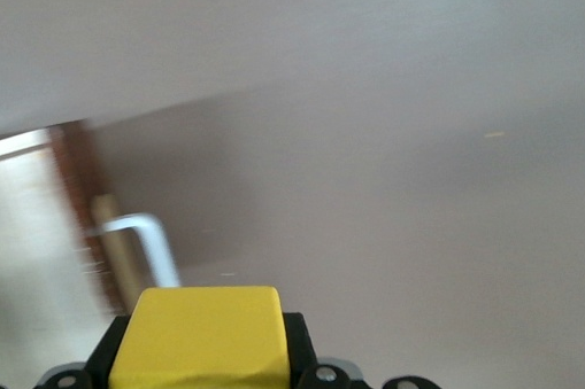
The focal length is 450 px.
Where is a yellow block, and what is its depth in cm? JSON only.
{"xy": [200, 373], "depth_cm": 11.8}
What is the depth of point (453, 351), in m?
0.511
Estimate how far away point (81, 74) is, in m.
0.461
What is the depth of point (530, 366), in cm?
51.2
